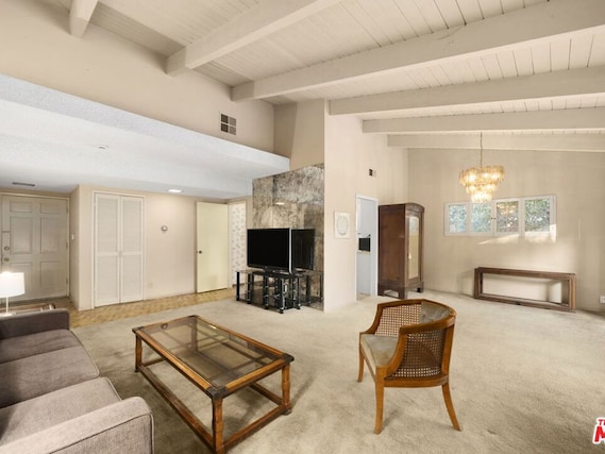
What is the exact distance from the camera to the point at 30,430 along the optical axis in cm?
126

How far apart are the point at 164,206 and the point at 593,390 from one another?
21.2 feet

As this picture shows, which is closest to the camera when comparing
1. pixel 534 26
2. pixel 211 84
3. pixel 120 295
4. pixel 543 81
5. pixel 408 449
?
pixel 408 449

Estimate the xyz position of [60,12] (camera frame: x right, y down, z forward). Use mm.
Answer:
(-2529, -2242, 3032)

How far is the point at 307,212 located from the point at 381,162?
2.26 metres

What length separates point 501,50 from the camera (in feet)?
8.10

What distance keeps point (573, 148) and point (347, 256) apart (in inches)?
156

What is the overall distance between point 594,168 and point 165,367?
697 cm

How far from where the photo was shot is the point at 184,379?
98.5 inches

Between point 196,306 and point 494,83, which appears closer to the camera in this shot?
point 494,83

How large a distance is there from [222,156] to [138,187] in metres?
2.03

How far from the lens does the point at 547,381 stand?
8.41 ft

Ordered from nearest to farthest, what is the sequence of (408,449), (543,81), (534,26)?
(408,449) < (534,26) < (543,81)

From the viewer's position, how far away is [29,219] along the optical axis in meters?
5.41

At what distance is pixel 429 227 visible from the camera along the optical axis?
6.66m

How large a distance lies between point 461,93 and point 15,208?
7.49m

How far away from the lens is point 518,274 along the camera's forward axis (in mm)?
5344

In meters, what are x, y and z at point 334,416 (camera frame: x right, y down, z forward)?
(0.22, 1.33, 2.03)

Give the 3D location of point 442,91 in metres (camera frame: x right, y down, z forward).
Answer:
(1.78, -1.71, 3.66)

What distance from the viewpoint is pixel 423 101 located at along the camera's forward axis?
12.5 feet

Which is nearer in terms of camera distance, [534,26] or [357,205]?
[534,26]

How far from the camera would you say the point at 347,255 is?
17.0 ft
